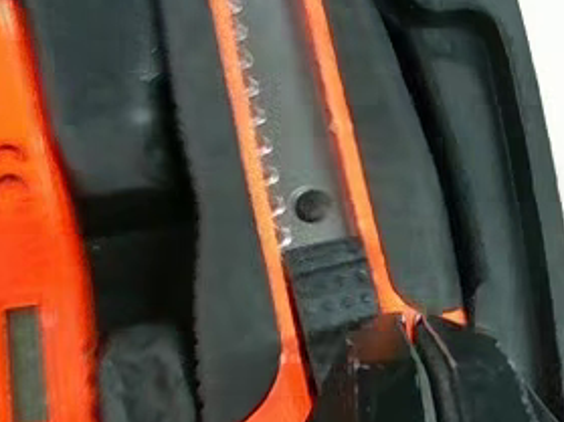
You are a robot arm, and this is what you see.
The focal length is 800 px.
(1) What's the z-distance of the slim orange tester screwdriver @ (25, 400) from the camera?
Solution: Around 103 millimetres.
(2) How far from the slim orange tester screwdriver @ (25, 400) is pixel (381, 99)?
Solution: Around 63 millimetres.
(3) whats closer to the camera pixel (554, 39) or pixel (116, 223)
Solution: Pixel (116, 223).
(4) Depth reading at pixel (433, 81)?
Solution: Around 120 millimetres.
